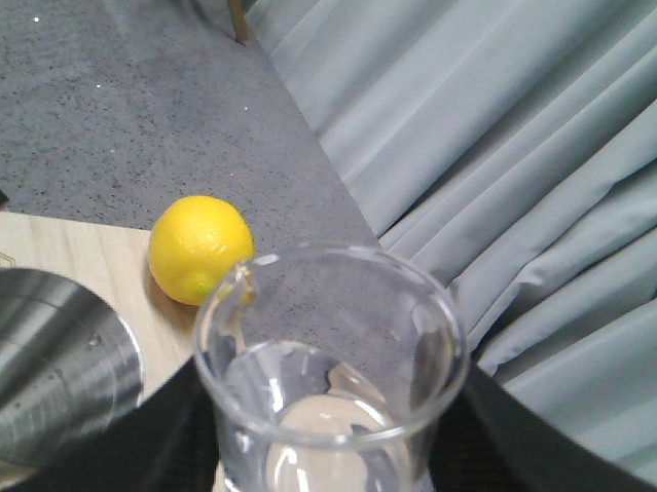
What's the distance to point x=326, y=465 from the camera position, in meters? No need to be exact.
Seen from the camera, point x=326, y=465 lies at a depth of 0.08 meters.
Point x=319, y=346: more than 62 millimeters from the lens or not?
yes
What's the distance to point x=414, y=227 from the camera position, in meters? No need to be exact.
The range from the camera to point x=414, y=227 is 0.64 meters.
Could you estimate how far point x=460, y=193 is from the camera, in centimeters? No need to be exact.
Seen from the camera, point x=460, y=193 lies at a depth of 60 centimeters.
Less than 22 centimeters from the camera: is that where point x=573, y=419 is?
no
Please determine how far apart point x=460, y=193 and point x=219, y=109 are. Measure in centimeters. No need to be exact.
In the real scene, point x=460, y=193 and point x=219, y=109 are separated by 30 centimeters, point to point.
